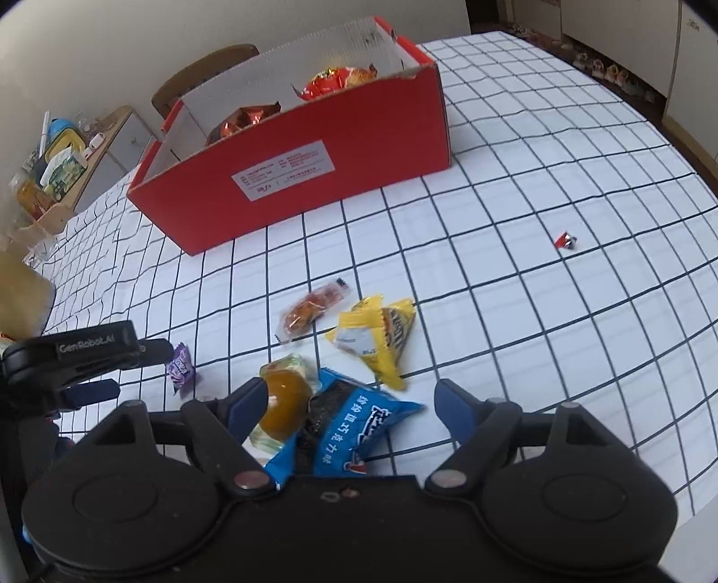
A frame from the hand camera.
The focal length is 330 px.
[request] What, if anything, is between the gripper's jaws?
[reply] Wrapped snacks, including a blue packet
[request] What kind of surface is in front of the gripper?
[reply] It is a table covered with a white cloth that has a dark grid pattern.
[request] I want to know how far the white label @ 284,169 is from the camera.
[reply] 25.0 cm
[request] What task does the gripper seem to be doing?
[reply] Sorting or packing wrapped snacks
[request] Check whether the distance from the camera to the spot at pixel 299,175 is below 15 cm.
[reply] no
